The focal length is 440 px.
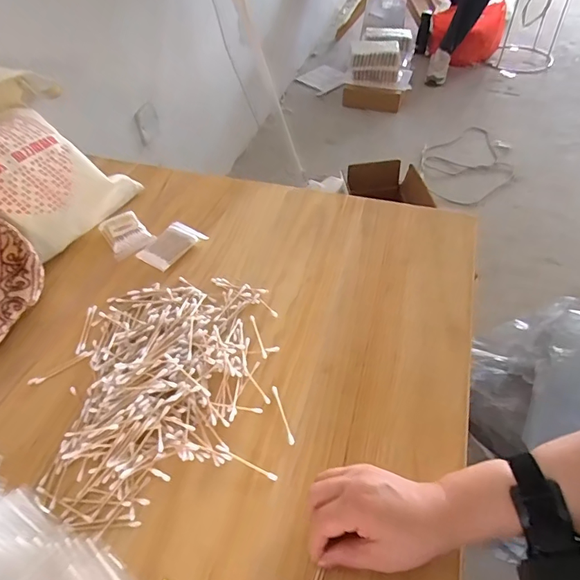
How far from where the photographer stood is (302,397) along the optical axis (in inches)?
19.71

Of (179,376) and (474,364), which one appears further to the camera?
(474,364)

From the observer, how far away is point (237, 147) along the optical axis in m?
1.49

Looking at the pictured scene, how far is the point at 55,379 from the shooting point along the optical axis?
52.9cm

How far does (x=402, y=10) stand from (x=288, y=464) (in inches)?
86.05

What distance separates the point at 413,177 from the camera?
1011 mm

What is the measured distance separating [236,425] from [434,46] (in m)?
2.29

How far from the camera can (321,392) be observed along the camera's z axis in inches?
20.02

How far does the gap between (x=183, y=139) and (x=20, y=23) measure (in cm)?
52.3

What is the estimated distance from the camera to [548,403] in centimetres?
80.0

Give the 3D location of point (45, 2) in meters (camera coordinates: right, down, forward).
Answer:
(-0.657, -0.773, 1.191)

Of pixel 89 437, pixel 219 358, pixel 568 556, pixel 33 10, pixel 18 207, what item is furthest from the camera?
pixel 33 10

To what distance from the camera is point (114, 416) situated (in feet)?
1.53

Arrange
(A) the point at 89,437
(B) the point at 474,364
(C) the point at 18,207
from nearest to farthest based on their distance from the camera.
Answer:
(A) the point at 89,437 → (C) the point at 18,207 → (B) the point at 474,364

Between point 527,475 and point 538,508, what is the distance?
0.081 ft

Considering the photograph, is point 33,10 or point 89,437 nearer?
point 89,437

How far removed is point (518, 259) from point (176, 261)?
108.1 cm

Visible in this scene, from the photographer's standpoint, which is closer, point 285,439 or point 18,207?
point 285,439

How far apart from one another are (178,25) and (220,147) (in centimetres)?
38.6

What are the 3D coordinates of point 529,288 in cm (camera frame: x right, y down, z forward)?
(69.9, -0.3, 129.4)

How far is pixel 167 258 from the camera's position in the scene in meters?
0.64

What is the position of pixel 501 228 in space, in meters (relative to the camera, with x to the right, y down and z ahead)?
(0.709, -0.208, 1.486)

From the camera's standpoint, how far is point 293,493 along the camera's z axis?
0.44 m
